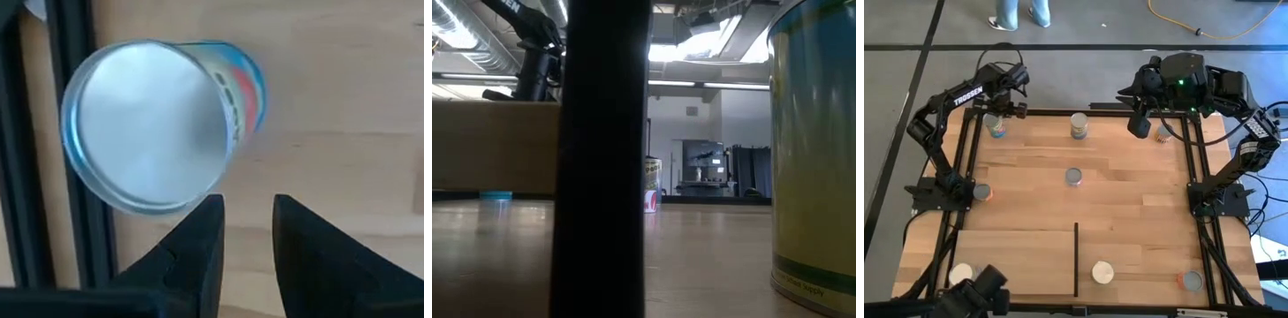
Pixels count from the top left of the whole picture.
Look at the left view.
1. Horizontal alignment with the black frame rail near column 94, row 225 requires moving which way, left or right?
Left.
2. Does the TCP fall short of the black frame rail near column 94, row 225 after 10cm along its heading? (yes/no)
Yes.
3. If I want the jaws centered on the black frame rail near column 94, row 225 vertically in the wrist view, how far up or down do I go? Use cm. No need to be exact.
9cm down.
